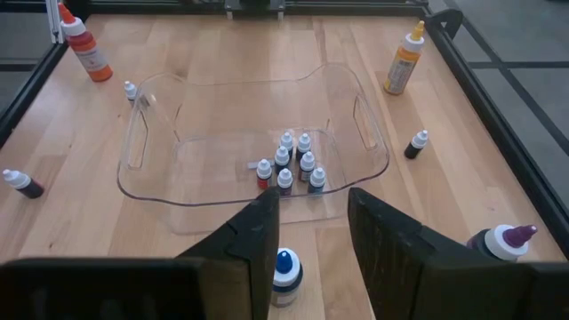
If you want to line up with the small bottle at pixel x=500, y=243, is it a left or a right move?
Right

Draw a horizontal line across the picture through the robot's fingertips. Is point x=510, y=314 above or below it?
Below

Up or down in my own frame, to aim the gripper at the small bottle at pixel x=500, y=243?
Down

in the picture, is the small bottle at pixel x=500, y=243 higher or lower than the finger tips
Lower

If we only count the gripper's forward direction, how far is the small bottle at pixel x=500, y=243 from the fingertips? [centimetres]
11.2 centimetres

